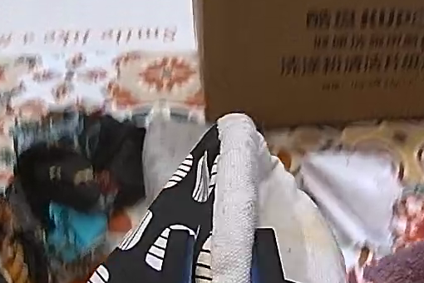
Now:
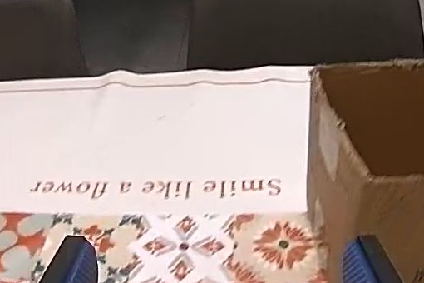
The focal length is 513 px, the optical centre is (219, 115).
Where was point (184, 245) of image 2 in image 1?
[70, 73]
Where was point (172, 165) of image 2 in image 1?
[77, 20]
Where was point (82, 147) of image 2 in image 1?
out of view
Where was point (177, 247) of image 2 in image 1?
[62, 75]
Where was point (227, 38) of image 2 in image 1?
out of view
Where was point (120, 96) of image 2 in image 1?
out of view
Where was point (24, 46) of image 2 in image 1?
out of view
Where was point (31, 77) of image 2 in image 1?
out of view
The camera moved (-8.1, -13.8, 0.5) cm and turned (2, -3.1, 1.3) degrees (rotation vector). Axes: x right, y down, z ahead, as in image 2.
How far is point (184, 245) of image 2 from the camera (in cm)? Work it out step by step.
In image 1: (70, 73)
Lens distortion: too large to triangulate
Estimated depth ~ 46.0 cm
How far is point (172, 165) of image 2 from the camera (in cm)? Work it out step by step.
In image 1: (77, 20)
Lens distortion: too large to triangulate
Estimated depth ~ 56.4 cm
